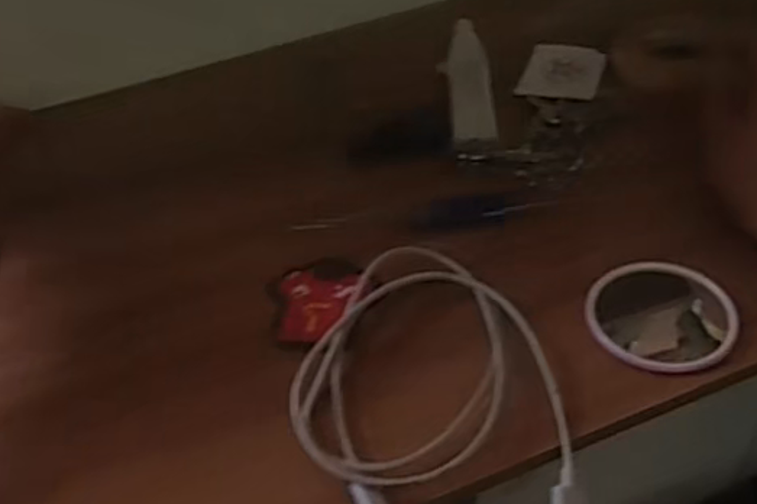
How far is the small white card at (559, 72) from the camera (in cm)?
52.1
